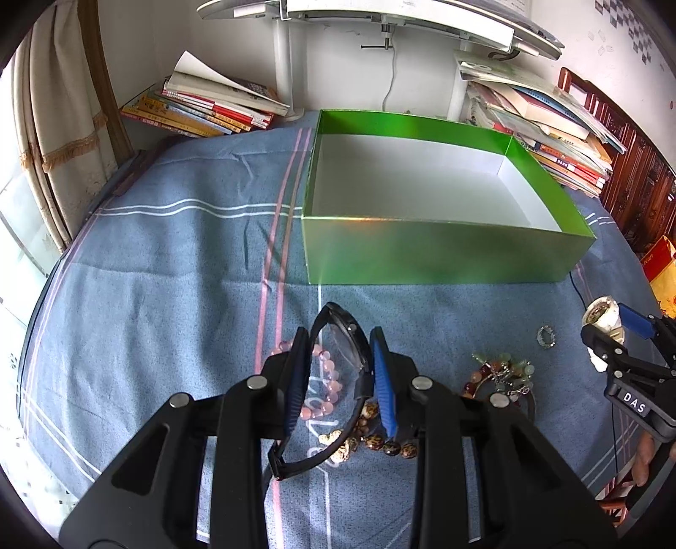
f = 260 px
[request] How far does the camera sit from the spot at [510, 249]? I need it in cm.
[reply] The camera is 16.9 cm from the spot at [510, 249].
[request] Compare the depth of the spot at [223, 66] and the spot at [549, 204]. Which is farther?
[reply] It would be the spot at [223, 66].
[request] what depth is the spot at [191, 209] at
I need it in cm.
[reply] It's roughly 25.6 cm from the lens.
